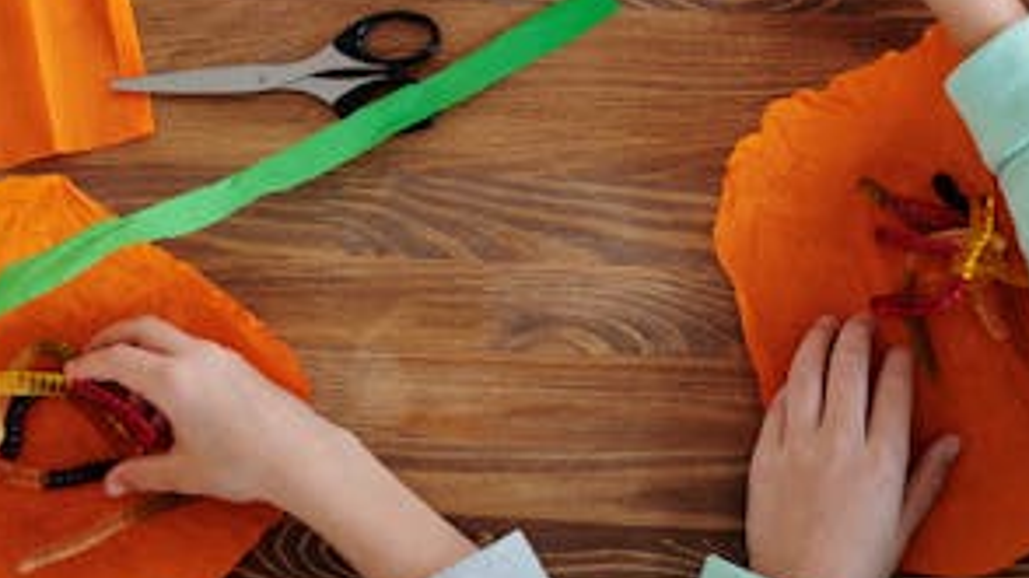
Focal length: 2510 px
Would the green crepe paper @ <239, 194> be more than 0.7 metres from the camera in this shot?
Answer: yes
In this image, is the scissors over 2.2 metres away from the camera?
Answer: no
how far away is the orange crepe paper @ <848, 267> from the camera in this shot
Answer: 1.3 metres from the camera.
camera to the surface at <176, 134> distance pls
Answer: I'd say 1.3 metres.
So how far away from us is the surface at <799, 246> in this picture?
Answer: It's roughly 1.3 metres from the lens.
What is the depth value of the surface at <694, 355>?
Answer: Approximately 1.2 metres.
I want to know how far the surface at <729, 183> is from the camera.
Answer: It's about 1.3 metres away.
